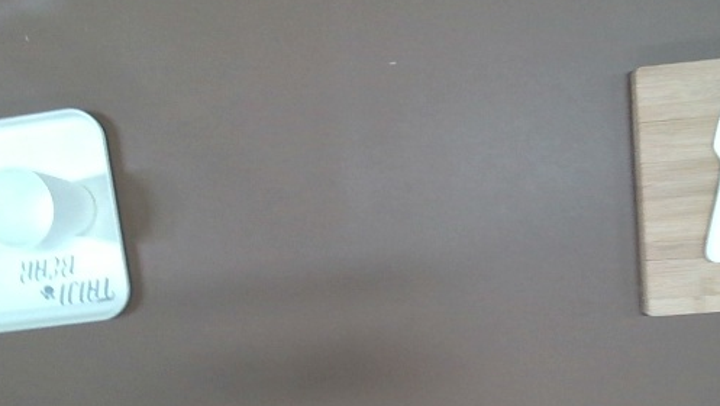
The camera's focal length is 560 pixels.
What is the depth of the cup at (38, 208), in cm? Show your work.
Physical size ~ 7.0 cm
Edge pixels: (38, 173), (38, 247)
Apparent size = 247 - 173 = 74 px
Depth = focal length * physical size / apparent size = 560 * 7.0 / 74 = 53.0 cm
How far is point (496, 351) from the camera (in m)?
0.570
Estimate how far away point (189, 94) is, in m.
0.569
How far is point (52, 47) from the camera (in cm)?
57.5
